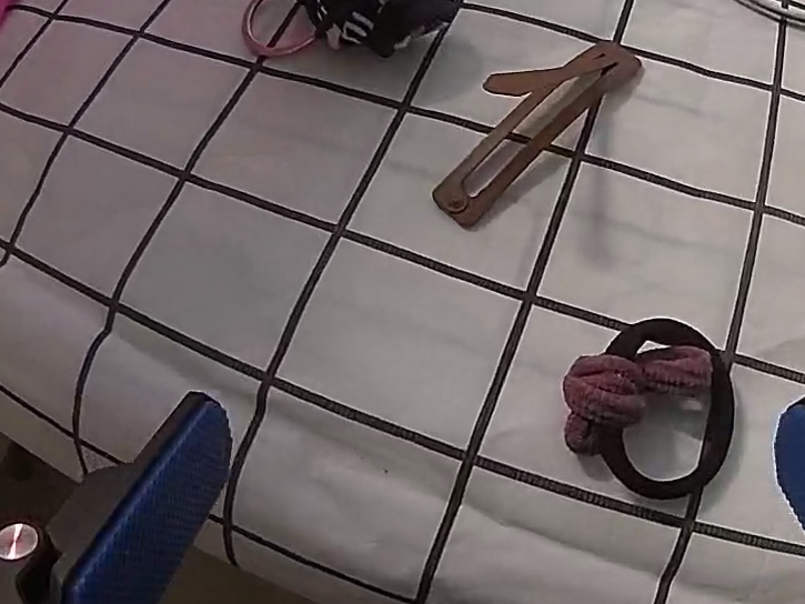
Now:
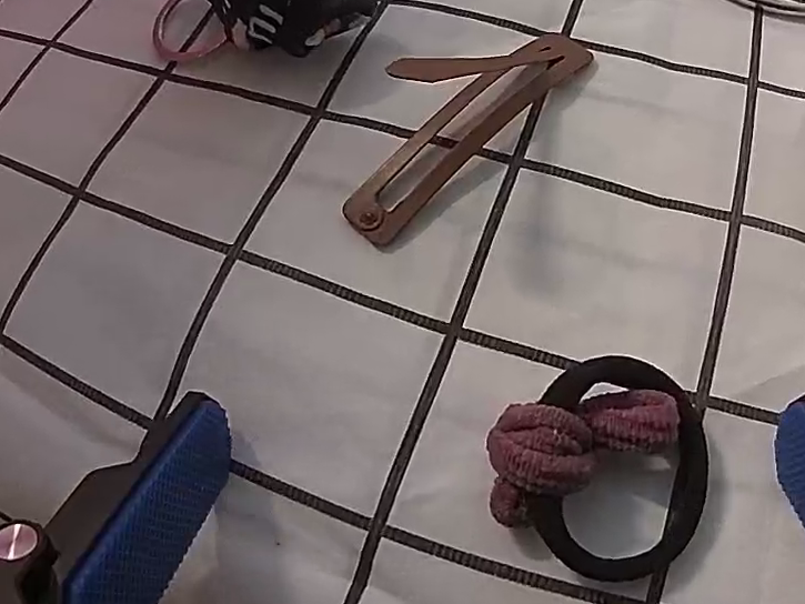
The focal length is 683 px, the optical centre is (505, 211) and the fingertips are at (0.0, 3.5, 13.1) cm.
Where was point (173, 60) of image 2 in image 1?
[263, 54]
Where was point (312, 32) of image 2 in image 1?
[401, 38]
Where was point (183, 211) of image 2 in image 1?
[288, 193]
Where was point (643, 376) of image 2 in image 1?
[684, 335]
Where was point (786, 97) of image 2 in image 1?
[804, 102]
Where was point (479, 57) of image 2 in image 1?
[551, 67]
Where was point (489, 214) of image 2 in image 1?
[556, 201]
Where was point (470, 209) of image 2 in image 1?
[541, 196]
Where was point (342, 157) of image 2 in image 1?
[428, 148]
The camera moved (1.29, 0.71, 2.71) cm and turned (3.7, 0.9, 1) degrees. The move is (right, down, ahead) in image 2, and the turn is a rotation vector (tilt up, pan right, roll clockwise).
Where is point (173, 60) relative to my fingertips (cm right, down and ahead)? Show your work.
Same point in image 1: (263, 54)
Lens distortion: too large to triangulate
Estimated depth ≈ 15.9 cm
Right of the camera ≈ -8.6 cm
Down from the camera ≈ -3.9 cm
From the fingertips = (right, down, depth) - fingertips = (-8.6, -3.9, 15.9) - (0.0, 3.5, 13.1) = (-8.6, -7.4, 2.8) cm
If I closed now, would that point be between the fingertips? no
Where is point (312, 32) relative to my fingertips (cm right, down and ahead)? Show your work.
Same point in image 1: (401, 38)
Lens distortion: too large to triangulate
Estimated depth ≈ 14.6 cm
Right of the camera ≈ -4.4 cm
Down from the camera ≈ -4.0 cm
From the fingertips = (right, down, depth) - fingertips = (-4.4, -4.0, 14.6) - (0.0, 3.5, 13.1) = (-4.4, -7.5, 1.5) cm
If I closed now, would that point be between the fingertips? no
